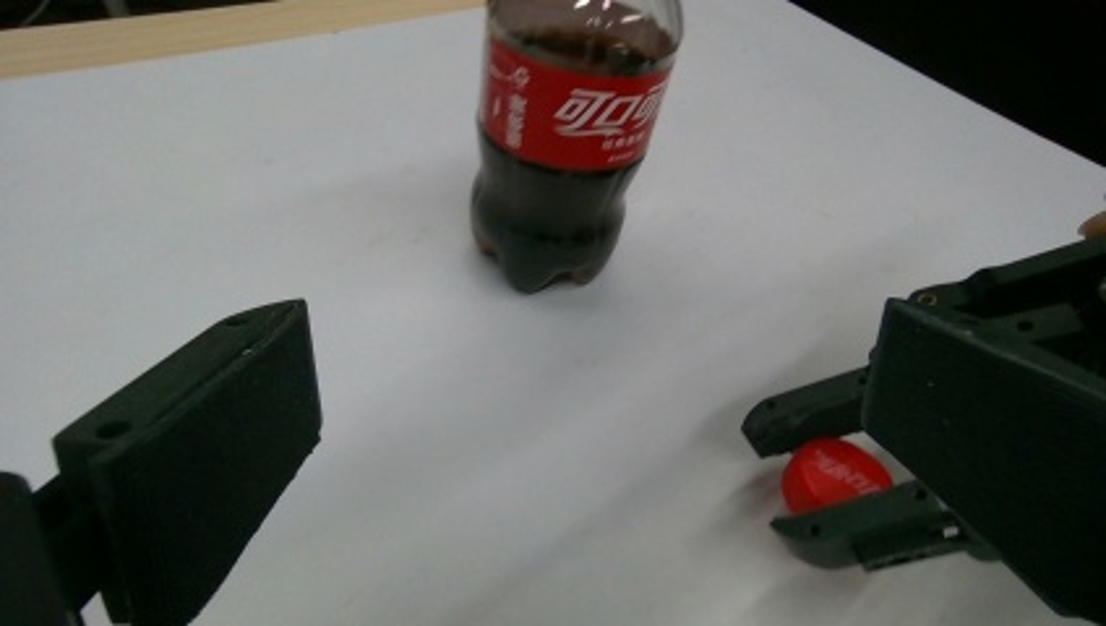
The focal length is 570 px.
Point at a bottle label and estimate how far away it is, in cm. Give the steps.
Pixel: (567, 118)
Edges: (484, 95), (651, 125)
Apparent span = √((651 - 484)² + (125 - 95)²) = 170 px
Actual span ≈ 5.4 cm
Distance = focal length · actual span / apparent span = 570 · 5.4 / 170 = 18.1 cm
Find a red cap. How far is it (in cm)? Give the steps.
Pixel: (830, 473)
Edges: (783, 484), (873, 457)
Apparent span = √((873 - 783)² + (484 - 457)²) = 94 px
Actual span ≈ 2.8 cm
Distance = focal length · actual span / apparent span = 570 · 2.8 / 94 = 17.0 cm
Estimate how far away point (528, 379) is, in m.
0.208
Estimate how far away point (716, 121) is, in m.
0.350
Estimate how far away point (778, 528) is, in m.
0.158
